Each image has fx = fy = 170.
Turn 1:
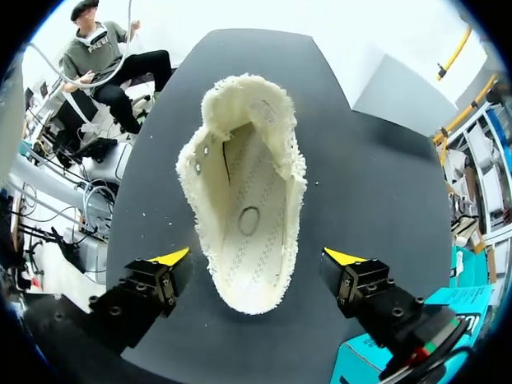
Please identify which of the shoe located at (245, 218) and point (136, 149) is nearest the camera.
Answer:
the shoe located at (245, 218)
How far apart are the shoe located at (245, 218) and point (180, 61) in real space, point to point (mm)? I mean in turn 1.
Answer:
1815 millimetres
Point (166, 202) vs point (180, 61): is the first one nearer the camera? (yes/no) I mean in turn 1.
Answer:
yes
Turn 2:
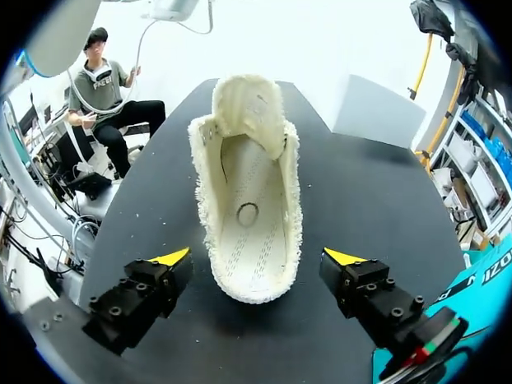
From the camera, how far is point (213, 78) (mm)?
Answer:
1274 millimetres
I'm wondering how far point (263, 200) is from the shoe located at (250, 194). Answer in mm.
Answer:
17 millimetres
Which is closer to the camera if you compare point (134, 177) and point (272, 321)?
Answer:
point (272, 321)
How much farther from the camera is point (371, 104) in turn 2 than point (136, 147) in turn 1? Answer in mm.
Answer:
47 millimetres
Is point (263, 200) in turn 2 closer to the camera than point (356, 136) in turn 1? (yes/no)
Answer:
yes
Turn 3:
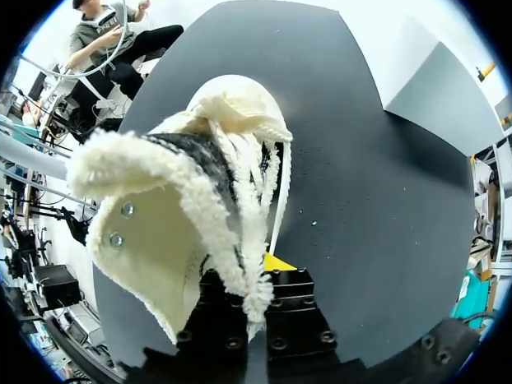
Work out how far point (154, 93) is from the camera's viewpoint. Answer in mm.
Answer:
192 millimetres
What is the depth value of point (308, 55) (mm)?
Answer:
187 millimetres
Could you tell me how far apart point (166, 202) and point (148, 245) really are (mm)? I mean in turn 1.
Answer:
60 millimetres
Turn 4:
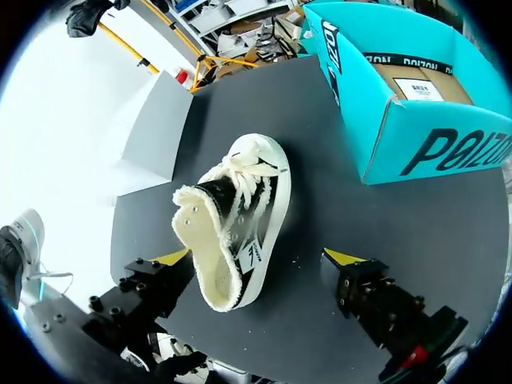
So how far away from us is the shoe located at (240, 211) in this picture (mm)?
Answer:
171 millimetres
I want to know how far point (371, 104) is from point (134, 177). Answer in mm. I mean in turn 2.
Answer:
461 millimetres
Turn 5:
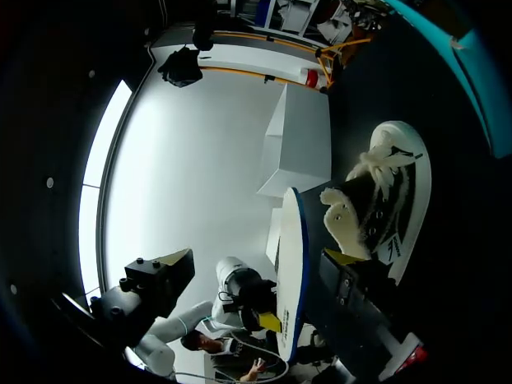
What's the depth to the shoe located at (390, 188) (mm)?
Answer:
146 millimetres
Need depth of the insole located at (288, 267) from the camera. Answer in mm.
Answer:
182 millimetres
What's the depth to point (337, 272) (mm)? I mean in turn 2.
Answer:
78 millimetres
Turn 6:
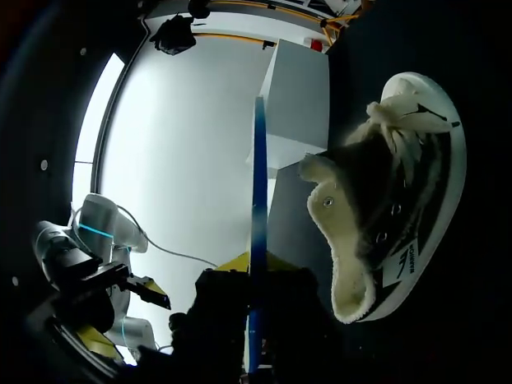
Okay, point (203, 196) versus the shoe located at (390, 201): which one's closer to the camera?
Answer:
the shoe located at (390, 201)
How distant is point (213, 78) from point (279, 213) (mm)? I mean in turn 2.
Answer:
1565 millimetres
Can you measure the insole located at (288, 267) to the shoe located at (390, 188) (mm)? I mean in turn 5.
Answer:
144 millimetres
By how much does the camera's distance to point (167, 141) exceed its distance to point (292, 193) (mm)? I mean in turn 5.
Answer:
1419 millimetres
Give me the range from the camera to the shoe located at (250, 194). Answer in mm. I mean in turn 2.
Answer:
199 millimetres
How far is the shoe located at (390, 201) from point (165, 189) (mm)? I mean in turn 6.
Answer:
1697 millimetres
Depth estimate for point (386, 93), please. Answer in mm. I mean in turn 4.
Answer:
70 millimetres
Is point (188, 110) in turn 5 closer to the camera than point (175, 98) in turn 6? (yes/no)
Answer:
no
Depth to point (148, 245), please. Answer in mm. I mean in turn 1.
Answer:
179 millimetres
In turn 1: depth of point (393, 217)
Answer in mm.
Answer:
202 millimetres
